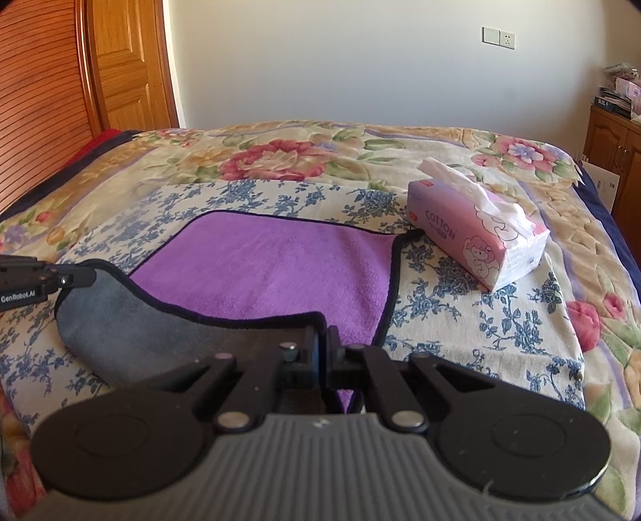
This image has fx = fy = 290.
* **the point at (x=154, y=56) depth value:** 131.0 centimetres
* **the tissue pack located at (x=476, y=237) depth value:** 25.4 centimetres
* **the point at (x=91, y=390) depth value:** 17.1 centimetres
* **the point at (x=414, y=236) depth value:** 32.6 centimetres
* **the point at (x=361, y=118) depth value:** 143.9 centimetres
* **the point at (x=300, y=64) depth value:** 133.0 centimetres
